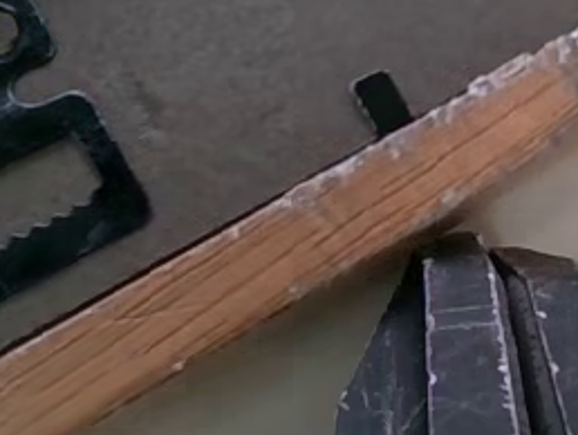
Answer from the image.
Q: From the viewpoint of this shot, is the spot at pixel (86, 173) under 7 inches away?
1: No 2: Yes
A: 2
Q: Does the spot at pixel (234, 86) fall at a range of less than 8 inches from the camera?
1: Yes 2: No
A: 1
Q: what is distance of the spot at pixel (350, 144) to the camera
1: 3.8 inches 2: 7.5 inches
A: 1
Q: Kindly provide the distance between the spot at pixel (287, 263) and the spot at pixel (117, 104).
1: 0.5 inches 2: 1.1 inches
A: 2
